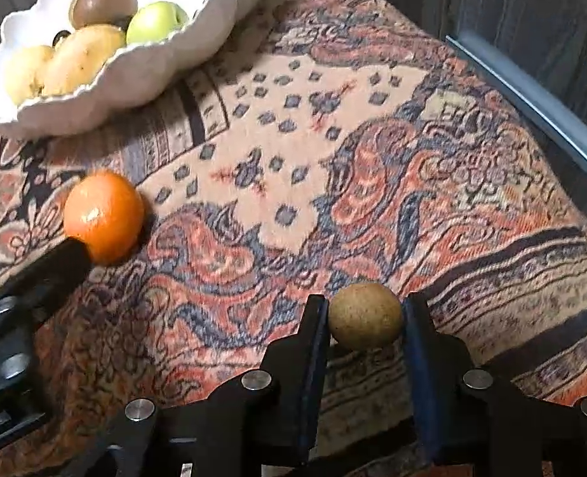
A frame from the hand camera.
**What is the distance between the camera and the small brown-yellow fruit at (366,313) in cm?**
10.8

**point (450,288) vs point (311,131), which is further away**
point (311,131)

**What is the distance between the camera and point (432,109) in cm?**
19.3

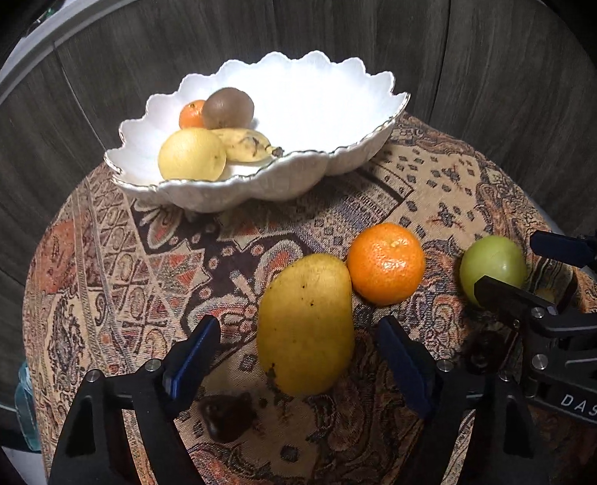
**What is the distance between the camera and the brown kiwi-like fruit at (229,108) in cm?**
19.4

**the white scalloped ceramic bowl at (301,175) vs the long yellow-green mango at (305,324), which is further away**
white scalloped ceramic bowl

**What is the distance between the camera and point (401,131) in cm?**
22.4

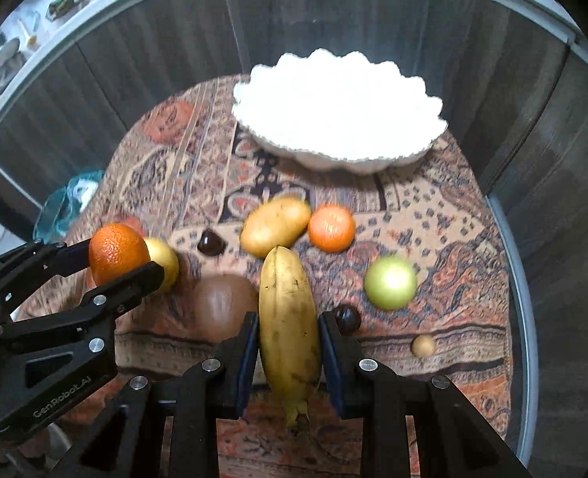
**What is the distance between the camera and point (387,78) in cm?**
32.2

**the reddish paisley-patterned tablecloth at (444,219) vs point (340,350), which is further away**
reddish paisley-patterned tablecloth at (444,219)

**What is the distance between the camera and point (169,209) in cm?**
29.2

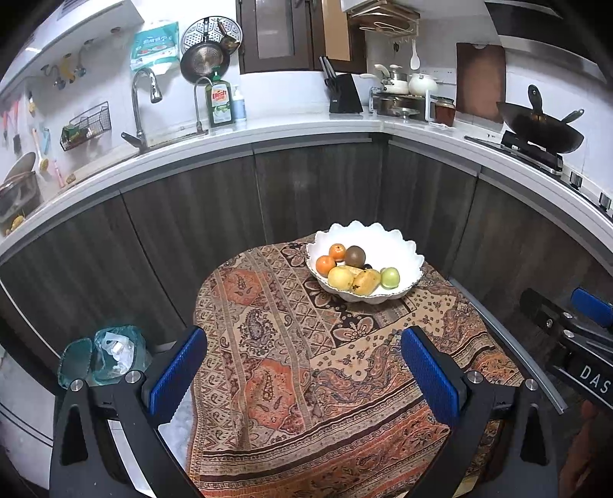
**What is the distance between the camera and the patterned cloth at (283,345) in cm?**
42.9

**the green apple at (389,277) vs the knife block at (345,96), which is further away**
knife block

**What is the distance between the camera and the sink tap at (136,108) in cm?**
66.3

